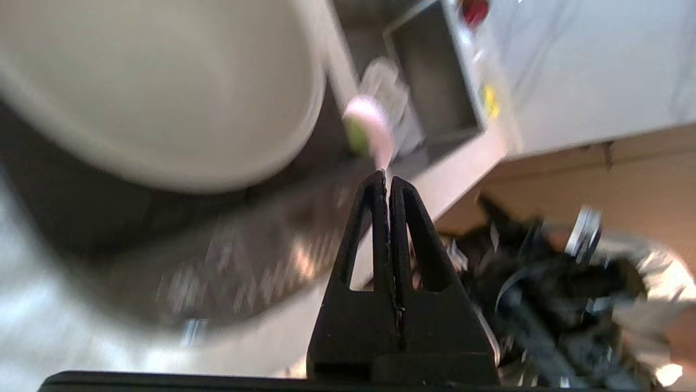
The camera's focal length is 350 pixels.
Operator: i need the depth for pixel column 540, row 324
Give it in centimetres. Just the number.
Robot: 45.1
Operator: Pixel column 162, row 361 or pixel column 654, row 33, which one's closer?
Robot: pixel column 162, row 361
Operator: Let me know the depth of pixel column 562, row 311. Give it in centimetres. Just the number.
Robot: 43.0
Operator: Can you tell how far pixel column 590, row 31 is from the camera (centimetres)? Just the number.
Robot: 81.8
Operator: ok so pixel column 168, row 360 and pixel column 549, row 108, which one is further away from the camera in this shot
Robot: pixel column 549, row 108
